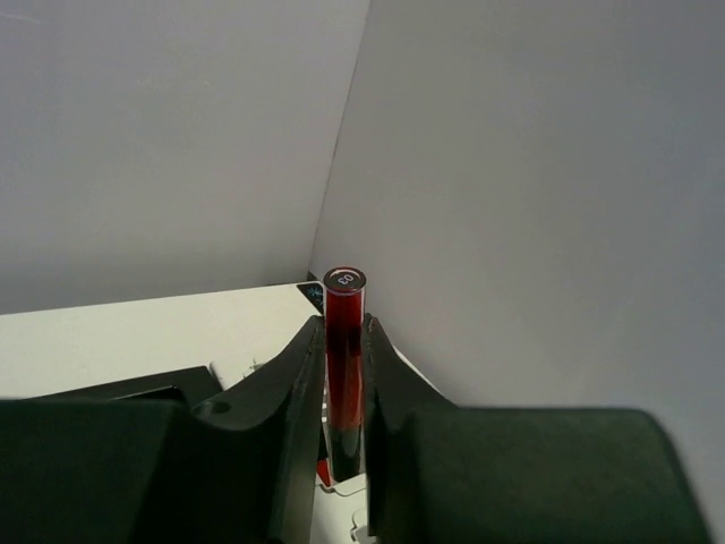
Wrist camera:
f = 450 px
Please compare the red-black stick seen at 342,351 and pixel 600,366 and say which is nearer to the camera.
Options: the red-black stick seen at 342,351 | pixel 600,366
the red-black stick seen at 342,351
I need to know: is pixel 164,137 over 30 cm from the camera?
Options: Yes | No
Yes
